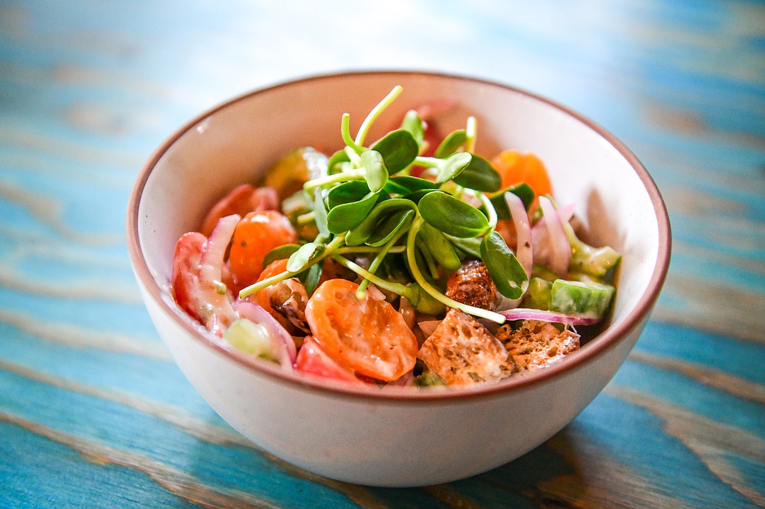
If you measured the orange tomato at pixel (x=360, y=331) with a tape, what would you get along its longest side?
3.4 centimetres.

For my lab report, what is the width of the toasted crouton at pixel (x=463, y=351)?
2.2 centimetres.

